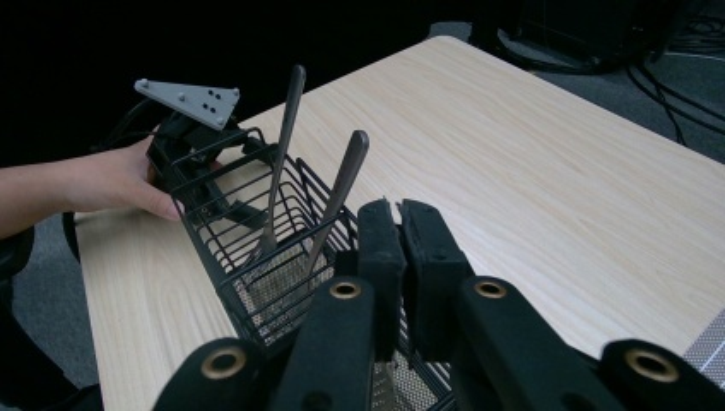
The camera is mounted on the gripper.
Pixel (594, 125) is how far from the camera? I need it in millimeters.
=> 440
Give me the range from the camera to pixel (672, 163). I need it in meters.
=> 0.390
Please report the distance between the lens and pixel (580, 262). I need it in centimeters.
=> 32.6
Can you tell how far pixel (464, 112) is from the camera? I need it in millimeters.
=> 481
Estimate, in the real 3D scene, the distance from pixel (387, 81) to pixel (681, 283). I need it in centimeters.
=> 41.3
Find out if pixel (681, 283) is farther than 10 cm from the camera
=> yes
